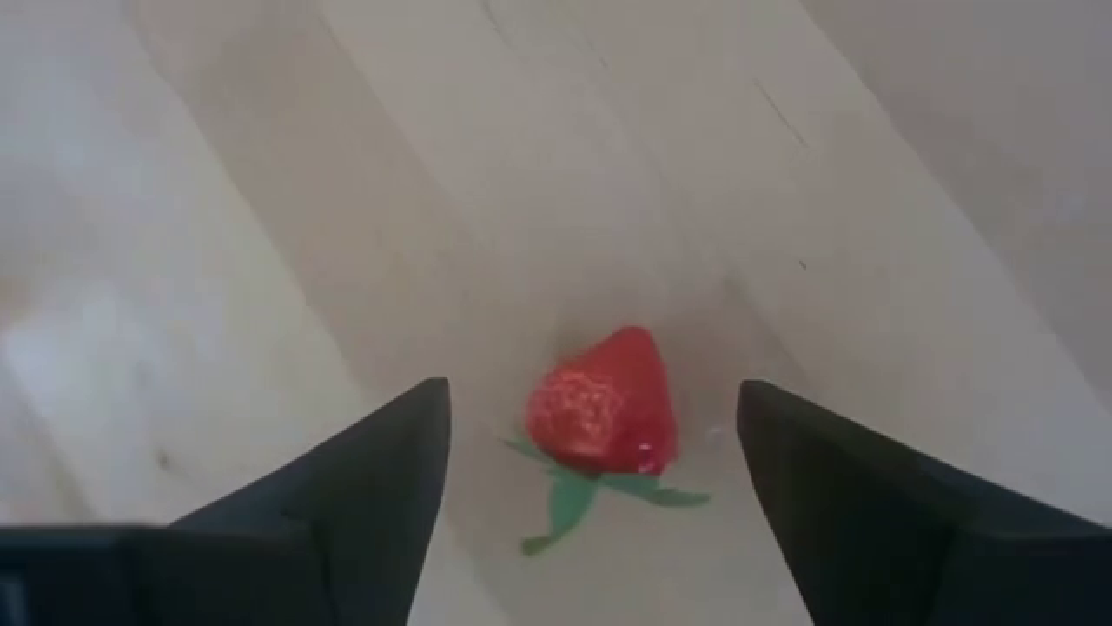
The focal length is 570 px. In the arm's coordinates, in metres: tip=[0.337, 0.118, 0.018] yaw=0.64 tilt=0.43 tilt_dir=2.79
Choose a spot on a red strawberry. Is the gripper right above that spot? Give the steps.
Red strawberry: pixel (600, 419)
Going straight down, the gripper lands at: (614, 411)
Offset right in the picture ≈ -0.003 m
Offset up in the picture ≈ -0.002 m
Picture right, in the arm's axes = (cos(yaw), sin(yaw)) = (cos(0.64), sin(0.64)) = (0.802, 0.597)
Picture up, in the arm's axes = (-sin(yaw), cos(yaw)) = (-0.597, 0.802)
Move = offset right × picture right + offset up × picture up = -0.003 × (0.802, 0.597) + (-0.002) × (-0.597, 0.802) = (-0.001, -0.003) m
New position = tip + move = (0.337, 0.118) + (-0.001, -0.003) = (0.336, 0.115) m
Distance to move = √((-0.001)² + (-0.003)²) = 0.003 m
Lined up (within 0.02 m)? 0.003 < 0.02, so yes
